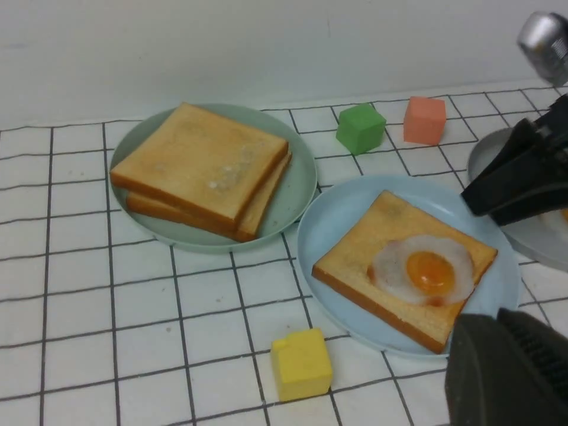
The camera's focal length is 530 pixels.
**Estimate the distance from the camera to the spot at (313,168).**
about 19.9 inches

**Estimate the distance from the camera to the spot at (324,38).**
about 21.8 inches

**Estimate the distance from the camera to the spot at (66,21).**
about 18.9 inches

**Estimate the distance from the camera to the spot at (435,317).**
about 16.0 inches

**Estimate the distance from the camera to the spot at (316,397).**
about 14.8 inches

